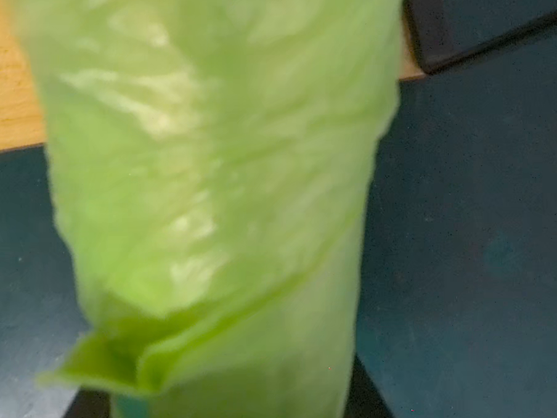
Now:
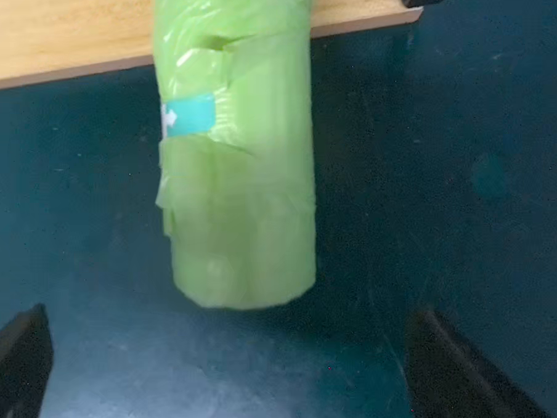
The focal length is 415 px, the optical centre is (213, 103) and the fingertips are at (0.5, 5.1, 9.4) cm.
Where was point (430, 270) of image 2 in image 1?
[442, 360]
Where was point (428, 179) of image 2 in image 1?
[439, 259]
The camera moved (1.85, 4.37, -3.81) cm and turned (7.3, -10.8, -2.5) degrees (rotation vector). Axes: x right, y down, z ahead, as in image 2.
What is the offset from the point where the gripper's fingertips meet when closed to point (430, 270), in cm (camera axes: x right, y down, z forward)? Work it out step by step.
Match in image 1: (442, 360)
Lens distortion: small
With the camera's turn undone = (442, 360) rotated by (-7.3, 10.8, 2.5) degrees = (574, 501)
Parallax in y = 501 - 270 = 231 px
Pixels from centre = 501 - 103 = 398 px
Depth = (focal length · move down - pixels from centre · move ahead) / parallax = (415 · 4.37 - 398 · (-3.81)) / 231 = (1813.55 - (-1516.38)) / 231 = 3329.93 / 231 = 14.4 cm
Right of the camera ≈ 7.5 cm
Down from the camera ≈ 5.4 cm
Offset = (right, down, depth) - fingertips = (7.5, 5.4, 14.4) - (0.5, 5.1, 9.4) = (7.0, 0.3, 5.0) cm
Would closing now pinch that exact spot? no
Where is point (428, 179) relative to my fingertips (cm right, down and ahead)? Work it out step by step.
Match in image 1: (439, 259)
Lens distortion: small
With the camera's turn undone = (439, 259) rotated by (-7.3, 10.8, 2.5) degrees = (564, 365)
Parallax in y = 365 - 179 = 186 px
Pixels from centre = 365 - 103 = 262 px
Depth = (focal length · move down - pixels from centre · move ahead) / parallax = (415 · 4.37 - 262 · (-3.81)) / 186 = (1813.55 - (-998.22)) / 186 = 2811.77 / 186 = 15.1 cm
Right of the camera ≈ 7.8 cm
Down from the camera ≈ 2.6 cm
Offset = (right, down, depth) - fingertips = (7.8, 2.6, 15.1) - (0.5, 5.1, 9.4) = (7.3, -2.5, 5.7) cm
Would closing now pinch that exact spot? no
